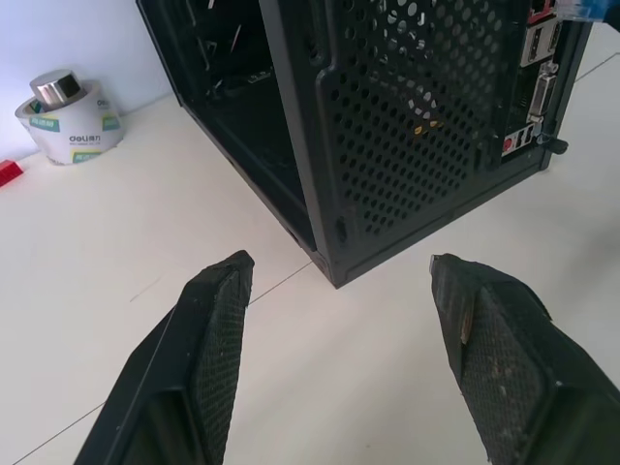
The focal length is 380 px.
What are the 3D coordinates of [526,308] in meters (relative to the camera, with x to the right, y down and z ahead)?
(0.039, 0.013, 0.068)

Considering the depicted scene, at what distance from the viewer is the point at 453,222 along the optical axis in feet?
0.84

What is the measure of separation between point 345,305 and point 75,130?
0.35 meters

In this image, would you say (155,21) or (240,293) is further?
(155,21)

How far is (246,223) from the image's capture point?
297 millimetres

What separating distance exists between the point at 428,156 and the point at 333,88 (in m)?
0.08

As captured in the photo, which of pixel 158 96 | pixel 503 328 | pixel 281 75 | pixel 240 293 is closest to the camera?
pixel 503 328

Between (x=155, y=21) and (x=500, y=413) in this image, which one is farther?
(x=155, y=21)

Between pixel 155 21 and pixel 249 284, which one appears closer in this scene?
pixel 249 284

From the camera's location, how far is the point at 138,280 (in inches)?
10.76

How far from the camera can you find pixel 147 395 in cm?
5.8

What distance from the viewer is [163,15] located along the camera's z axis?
1.225 feet

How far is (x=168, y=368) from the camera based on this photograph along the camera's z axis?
0.06m

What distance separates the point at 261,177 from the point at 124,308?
139 millimetres

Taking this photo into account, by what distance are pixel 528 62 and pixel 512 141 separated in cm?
5.0

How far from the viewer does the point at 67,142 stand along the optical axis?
15.71 inches

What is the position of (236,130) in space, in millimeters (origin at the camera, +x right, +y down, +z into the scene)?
(-71, -100, 369)

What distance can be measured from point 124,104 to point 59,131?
0.09 m

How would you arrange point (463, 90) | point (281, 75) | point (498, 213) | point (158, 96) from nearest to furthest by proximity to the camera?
point (281, 75) → point (463, 90) → point (498, 213) → point (158, 96)

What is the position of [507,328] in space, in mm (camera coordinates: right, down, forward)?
(34, 16, 66)

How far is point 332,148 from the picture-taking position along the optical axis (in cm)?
17.1

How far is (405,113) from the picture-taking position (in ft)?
0.60

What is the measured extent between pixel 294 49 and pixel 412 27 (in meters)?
0.05
